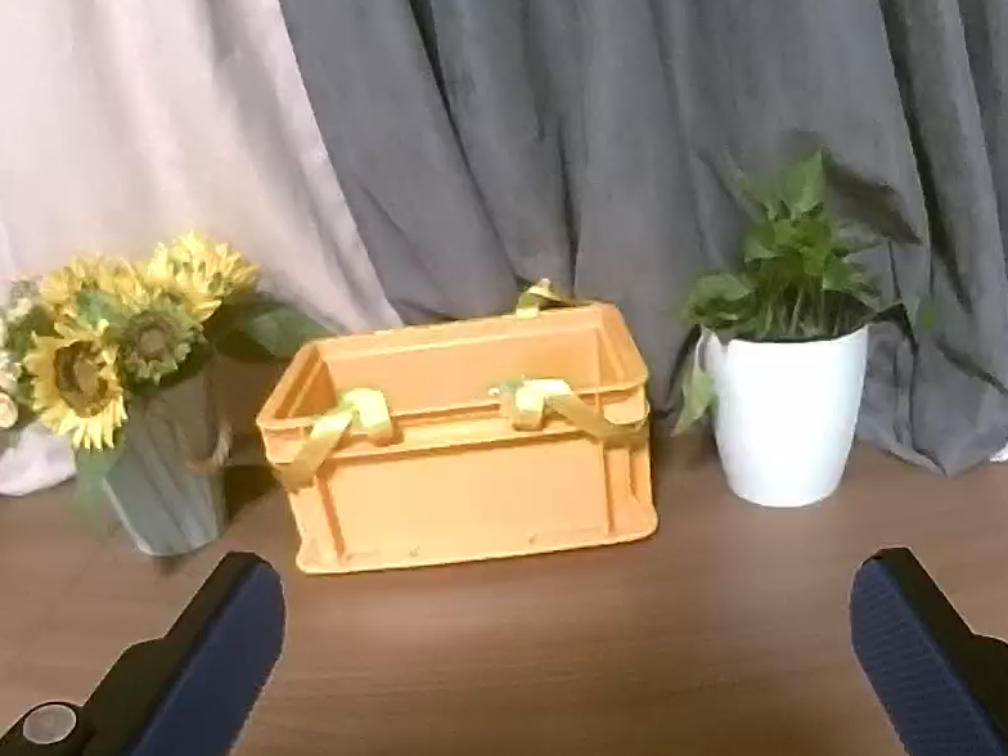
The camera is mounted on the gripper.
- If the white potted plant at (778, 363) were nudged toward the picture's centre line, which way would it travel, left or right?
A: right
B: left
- B
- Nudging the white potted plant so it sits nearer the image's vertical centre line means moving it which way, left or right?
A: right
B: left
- B
